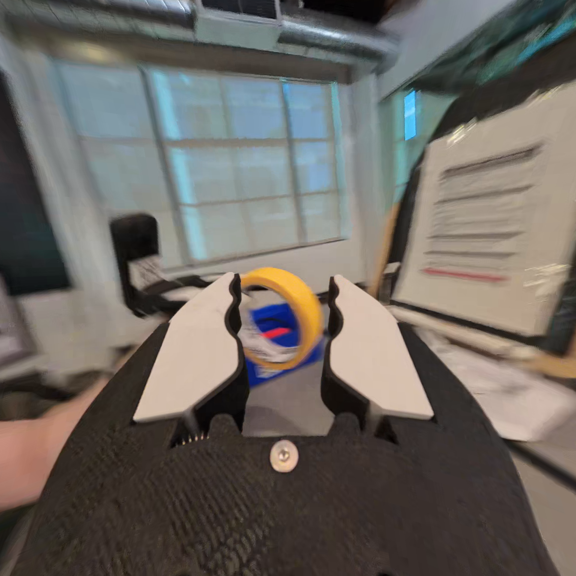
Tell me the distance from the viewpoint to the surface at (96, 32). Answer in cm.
209.7 cm
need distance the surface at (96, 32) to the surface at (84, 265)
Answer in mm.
2029 mm
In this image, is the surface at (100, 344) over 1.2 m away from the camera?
yes
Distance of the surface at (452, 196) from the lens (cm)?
38.3 cm
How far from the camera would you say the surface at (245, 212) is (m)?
3.024 m
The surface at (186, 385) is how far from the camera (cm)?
6.9 cm
